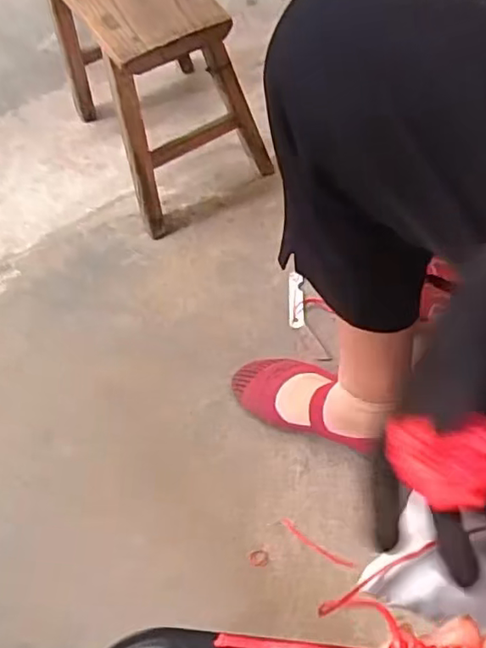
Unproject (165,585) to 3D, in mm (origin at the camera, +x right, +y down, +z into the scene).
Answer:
(-87, 300, 690)

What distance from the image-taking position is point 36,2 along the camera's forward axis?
3.687 feet

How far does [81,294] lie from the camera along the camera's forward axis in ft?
2.768

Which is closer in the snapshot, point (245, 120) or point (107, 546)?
point (107, 546)

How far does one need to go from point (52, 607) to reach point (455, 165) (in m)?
0.625

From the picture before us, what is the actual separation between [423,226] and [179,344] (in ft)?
1.521

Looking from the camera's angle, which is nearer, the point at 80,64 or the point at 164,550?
the point at 164,550

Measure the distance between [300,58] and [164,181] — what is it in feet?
1.787

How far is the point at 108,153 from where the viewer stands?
3.201ft

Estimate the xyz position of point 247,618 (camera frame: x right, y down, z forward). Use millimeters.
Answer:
(6, 328, 663)

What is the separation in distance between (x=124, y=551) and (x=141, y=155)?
49.3 centimetres

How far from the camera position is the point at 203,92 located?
40.10 inches

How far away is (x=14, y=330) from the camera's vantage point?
2.693 feet

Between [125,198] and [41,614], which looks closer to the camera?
[41,614]

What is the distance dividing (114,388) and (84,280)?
0.177 meters

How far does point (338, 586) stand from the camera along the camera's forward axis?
2.194ft

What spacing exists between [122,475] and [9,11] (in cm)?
90.1

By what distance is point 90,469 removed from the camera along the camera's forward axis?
29.15 inches

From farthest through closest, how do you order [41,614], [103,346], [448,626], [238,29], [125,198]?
[238,29]
[125,198]
[103,346]
[41,614]
[448,626]

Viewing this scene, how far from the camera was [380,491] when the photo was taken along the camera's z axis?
0.255 m

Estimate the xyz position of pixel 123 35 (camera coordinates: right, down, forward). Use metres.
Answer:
(-0.130, -0.317, 0.677)

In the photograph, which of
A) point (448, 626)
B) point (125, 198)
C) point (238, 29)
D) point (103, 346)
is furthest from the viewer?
point (238, 29)

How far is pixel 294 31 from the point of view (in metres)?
0.410
